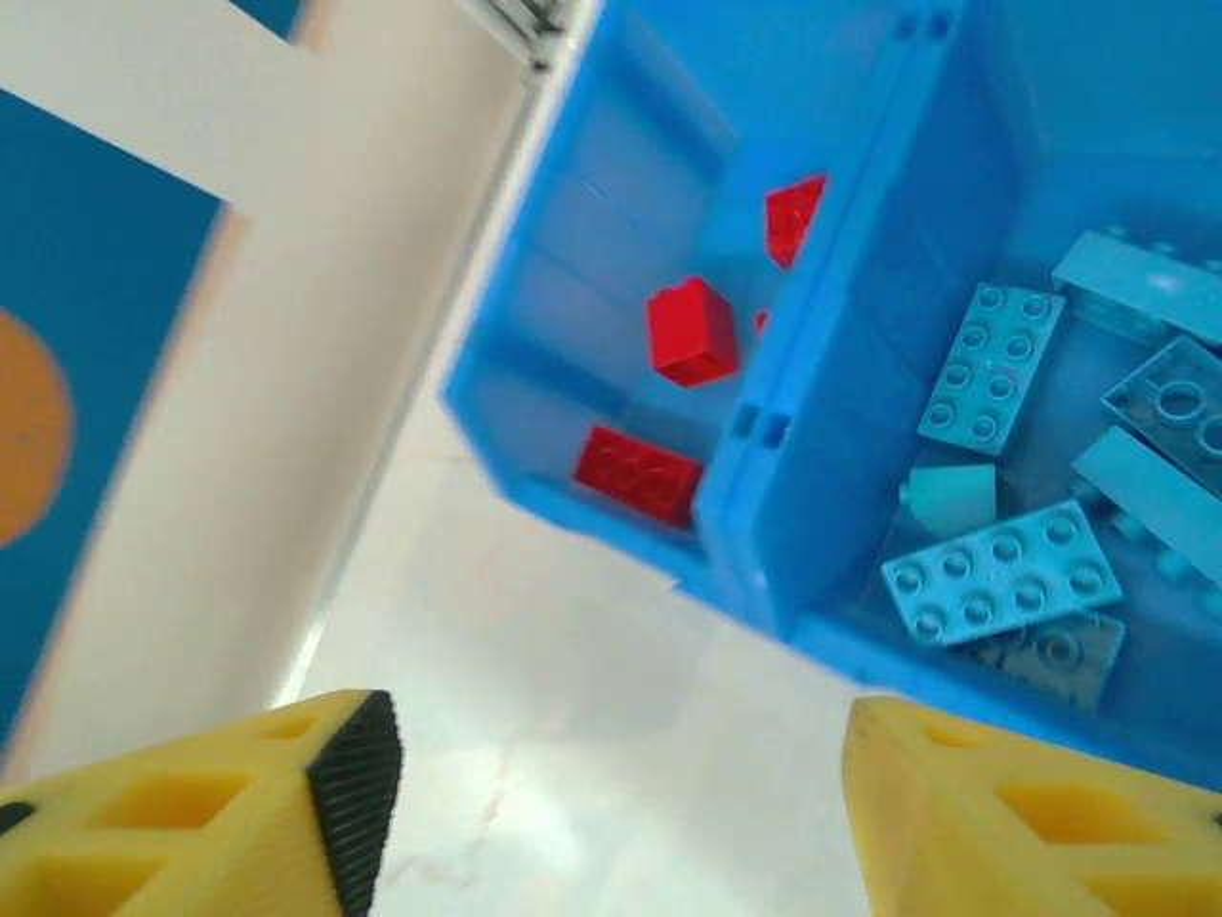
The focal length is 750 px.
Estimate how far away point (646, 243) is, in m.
0.375
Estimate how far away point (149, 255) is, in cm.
45.2
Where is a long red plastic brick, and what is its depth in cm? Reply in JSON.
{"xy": [652, 478], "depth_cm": 35.5}
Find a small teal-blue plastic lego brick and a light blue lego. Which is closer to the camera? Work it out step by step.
Small teal-blue plastic lego brick: at (1007, 329), depth ≈ 27.8 cm
Light blue lego: at (1138, 295), depth ≈ 24.4 cm
Compare the depths: 24.4 < 27.8
Answer: light blue lego
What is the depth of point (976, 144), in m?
0.260
